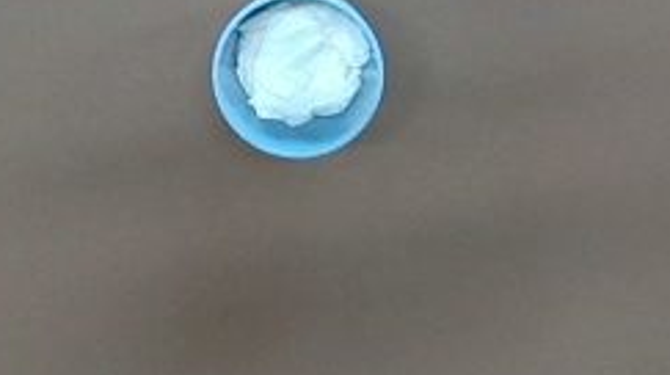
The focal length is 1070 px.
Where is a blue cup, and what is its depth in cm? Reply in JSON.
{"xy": [315, 139], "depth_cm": 52.5}
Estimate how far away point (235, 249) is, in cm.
62.1
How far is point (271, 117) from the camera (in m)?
0.537
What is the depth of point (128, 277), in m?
0.622
